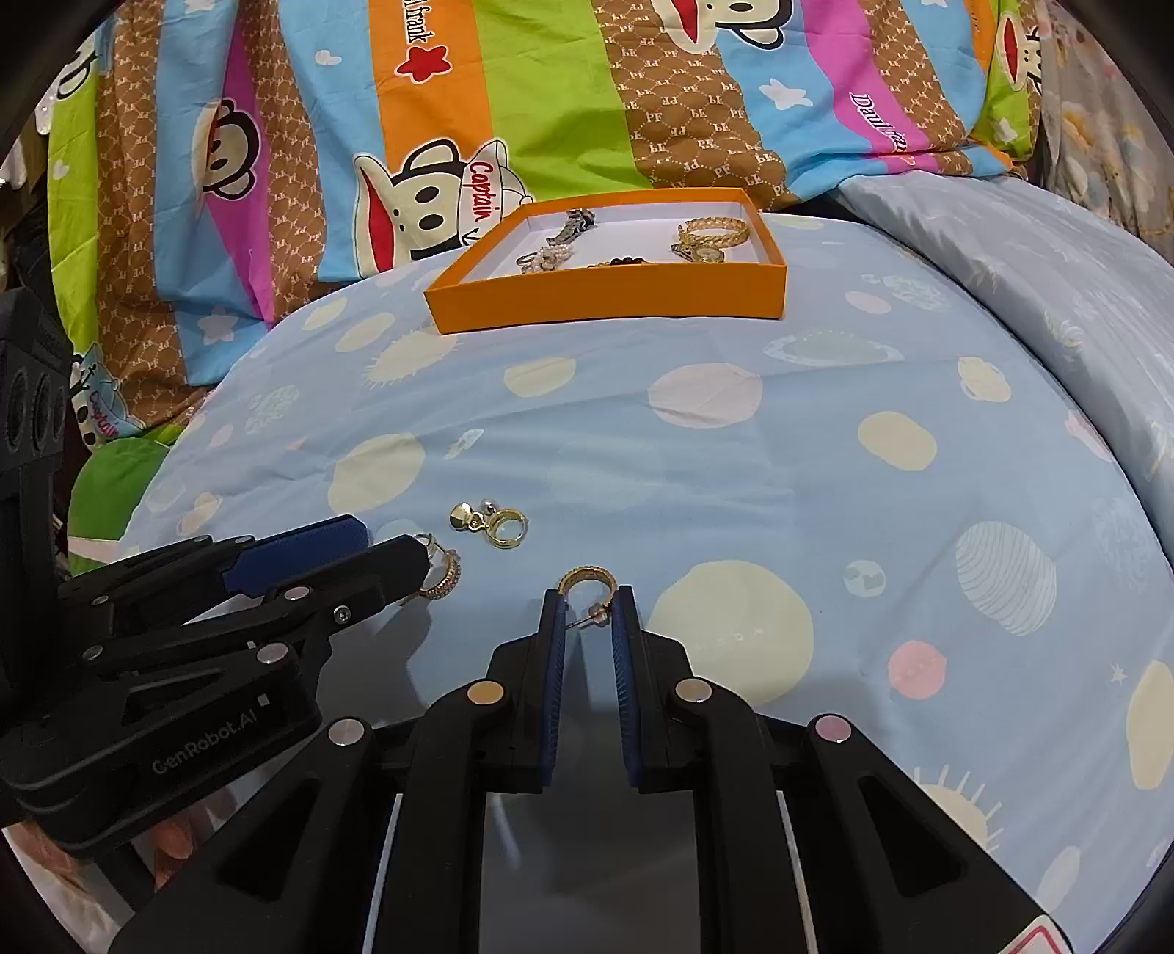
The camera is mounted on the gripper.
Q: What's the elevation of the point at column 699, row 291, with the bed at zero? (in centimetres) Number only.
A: 1.6
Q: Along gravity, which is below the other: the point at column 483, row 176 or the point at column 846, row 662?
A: point at column 846, row 662
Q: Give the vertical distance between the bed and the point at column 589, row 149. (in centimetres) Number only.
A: 6.2
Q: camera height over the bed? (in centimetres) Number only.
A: 12.1
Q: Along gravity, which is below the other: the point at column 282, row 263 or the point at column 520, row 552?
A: point at column 520, row 552
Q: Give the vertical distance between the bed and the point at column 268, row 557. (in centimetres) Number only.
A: 3.0
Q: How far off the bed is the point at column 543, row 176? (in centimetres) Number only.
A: 4.0
